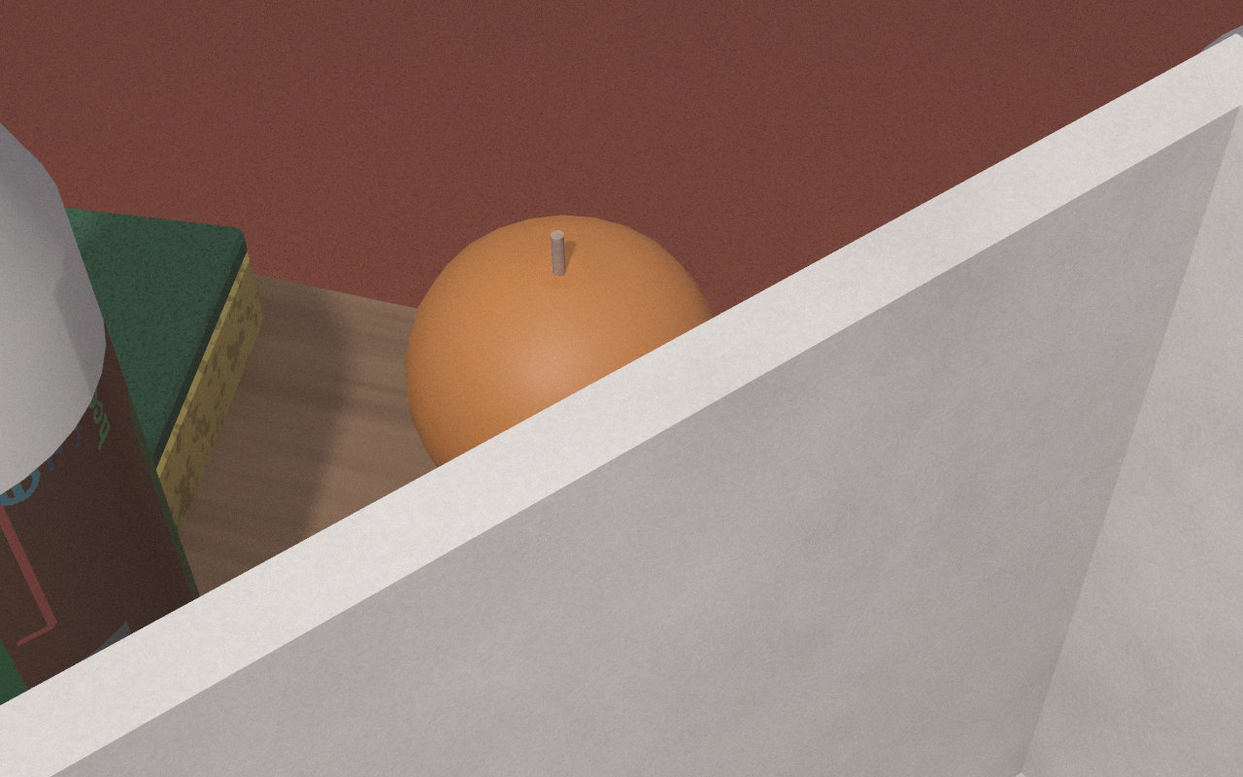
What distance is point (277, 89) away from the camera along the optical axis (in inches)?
61.35

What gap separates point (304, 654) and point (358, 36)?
147.9 centimetres

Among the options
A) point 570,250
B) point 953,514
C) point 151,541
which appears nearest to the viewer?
point 953,514

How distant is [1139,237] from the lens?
0.736 feet

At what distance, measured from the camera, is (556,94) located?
1.550 meters

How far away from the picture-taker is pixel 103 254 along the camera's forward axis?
39.8 cm

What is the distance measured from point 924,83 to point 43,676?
1352 millimetres

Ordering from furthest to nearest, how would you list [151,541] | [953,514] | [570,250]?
[570,250] → [151,541] → [953,514]

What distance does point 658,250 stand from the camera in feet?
1.205

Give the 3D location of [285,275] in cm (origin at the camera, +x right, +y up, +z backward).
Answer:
(-26.0, 8.8, -142.1)

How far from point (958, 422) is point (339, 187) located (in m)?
1.293

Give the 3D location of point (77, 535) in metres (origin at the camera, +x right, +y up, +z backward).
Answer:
(-0.080, -0.022, -0.269)

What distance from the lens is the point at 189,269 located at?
395 millimetres

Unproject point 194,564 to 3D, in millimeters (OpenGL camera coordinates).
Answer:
(-89, -37, -382)

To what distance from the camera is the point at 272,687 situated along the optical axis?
0.574 feet

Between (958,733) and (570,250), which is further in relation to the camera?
(570,250)

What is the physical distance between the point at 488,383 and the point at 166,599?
76 millimetres

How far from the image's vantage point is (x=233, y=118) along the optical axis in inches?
60.46

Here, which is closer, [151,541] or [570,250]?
[151,541]

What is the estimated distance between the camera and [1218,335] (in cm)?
24.0

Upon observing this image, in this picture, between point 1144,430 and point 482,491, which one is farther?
point 1144,430

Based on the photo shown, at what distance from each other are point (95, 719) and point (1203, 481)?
159 millimetres

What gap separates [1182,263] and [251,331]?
9.34 inches
